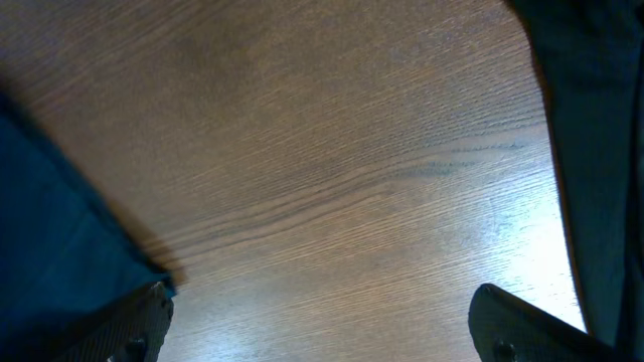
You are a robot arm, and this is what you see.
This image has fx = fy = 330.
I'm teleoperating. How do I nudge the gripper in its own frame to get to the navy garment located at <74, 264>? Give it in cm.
24.1 cm left; 13.7 cm down; 18.1 cm forward
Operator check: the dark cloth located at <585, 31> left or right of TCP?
Right
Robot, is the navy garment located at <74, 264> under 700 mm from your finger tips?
Yes
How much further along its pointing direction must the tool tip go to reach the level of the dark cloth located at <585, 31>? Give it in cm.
14.6 cm
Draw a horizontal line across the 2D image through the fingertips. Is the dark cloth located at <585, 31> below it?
No
